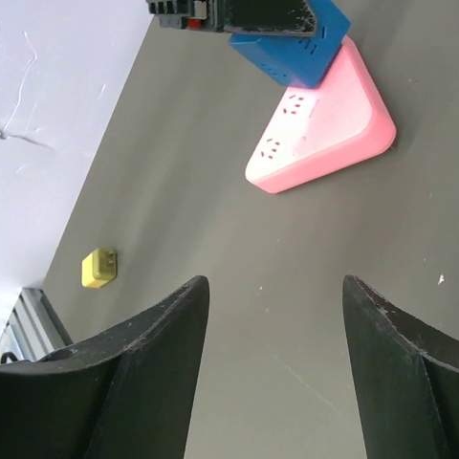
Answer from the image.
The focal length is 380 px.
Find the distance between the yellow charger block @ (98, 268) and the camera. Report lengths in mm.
482 mm.
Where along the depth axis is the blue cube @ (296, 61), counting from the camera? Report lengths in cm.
27.8 cm.
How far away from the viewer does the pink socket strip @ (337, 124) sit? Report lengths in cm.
27.9 cm.
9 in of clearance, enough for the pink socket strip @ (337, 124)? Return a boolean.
True
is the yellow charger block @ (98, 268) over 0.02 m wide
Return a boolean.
True
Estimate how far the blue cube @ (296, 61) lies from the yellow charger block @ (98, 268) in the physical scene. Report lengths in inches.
14.4 in.
